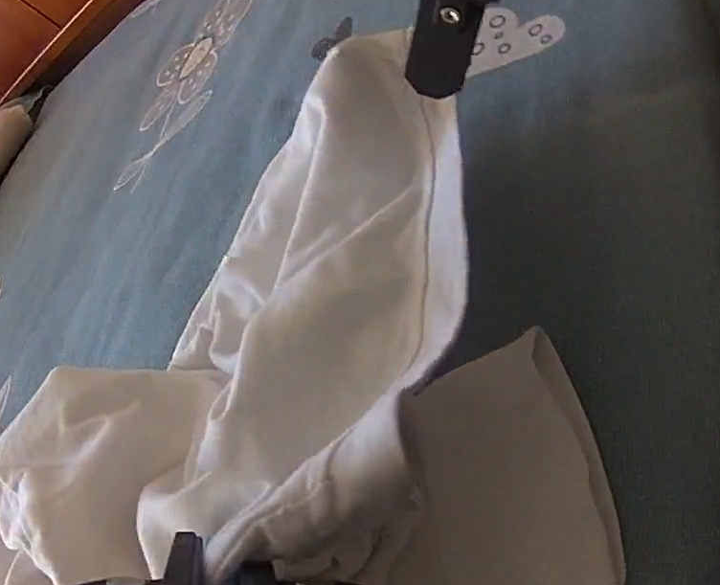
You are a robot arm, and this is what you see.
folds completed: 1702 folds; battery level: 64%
Taking 0.6m as the threshold, is the point at 82,50 beyond it from the camera? Write 1 for yes and 0 for no.
1
Give me the depth of the point at 294,300. Report lengths in m.
0.182m.
Report the depth difference of the blue flowered bed sheet at 613,194 with respect to the crumpled white garment at 325,328. Report lengths in m.
0.052m.
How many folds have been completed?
1702 folds have been completed.
How far back from the lens is the point at 612,268 (m)?
0.214m.
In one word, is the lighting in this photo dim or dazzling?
Dim
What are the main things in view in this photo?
White garment, patterned bedding, black gripper parts, wooden edge
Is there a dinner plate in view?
No, there isn't
